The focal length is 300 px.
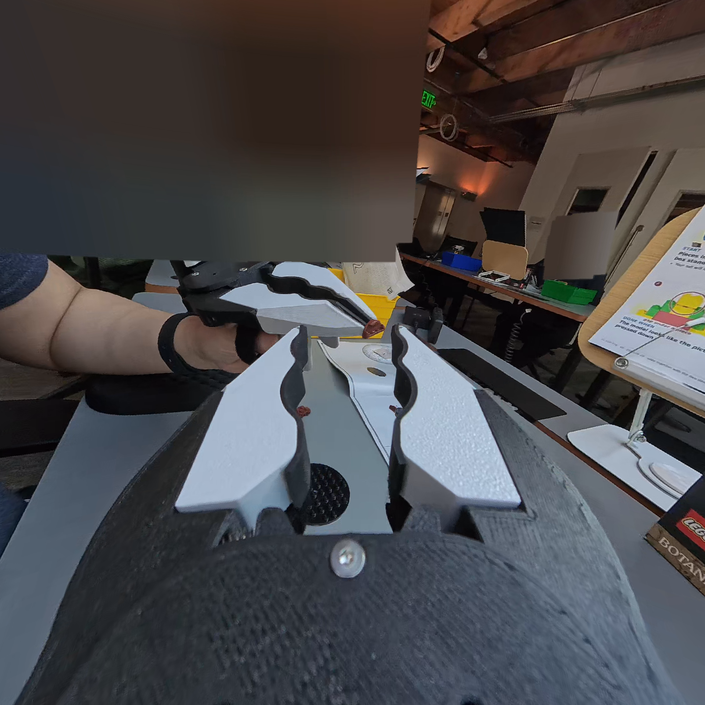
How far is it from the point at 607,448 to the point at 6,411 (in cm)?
82.2

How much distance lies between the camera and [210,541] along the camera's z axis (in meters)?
0.06

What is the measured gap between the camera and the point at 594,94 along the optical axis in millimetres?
3845

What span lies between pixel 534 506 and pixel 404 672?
0.04 m

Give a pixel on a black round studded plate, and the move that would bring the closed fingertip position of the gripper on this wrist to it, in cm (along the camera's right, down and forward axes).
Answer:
(328, 492), offset (-2.1, 14.3, 12.2)

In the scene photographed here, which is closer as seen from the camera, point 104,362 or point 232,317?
point 232,317

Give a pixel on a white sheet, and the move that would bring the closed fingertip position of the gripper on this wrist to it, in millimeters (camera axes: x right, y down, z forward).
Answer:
[366, 381], offset (22, 57, 292)

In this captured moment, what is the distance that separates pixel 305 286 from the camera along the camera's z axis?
19.2 cm

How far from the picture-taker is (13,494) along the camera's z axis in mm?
232

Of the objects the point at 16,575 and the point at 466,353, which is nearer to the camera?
the point at 16,575

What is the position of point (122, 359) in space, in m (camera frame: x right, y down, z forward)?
(-0.242, 0.008, 0.312)

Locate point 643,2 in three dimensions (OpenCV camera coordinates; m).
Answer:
(2.900, -3.488, 2.944)

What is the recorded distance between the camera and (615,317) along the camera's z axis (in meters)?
0.40

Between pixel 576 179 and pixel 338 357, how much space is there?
17.693 ft

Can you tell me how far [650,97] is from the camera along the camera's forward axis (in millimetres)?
3472

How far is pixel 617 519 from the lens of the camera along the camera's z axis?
1.060 feet

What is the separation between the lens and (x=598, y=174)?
3914mm

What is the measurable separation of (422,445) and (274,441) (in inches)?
1.50

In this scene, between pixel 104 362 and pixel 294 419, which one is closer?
pixel 294 419
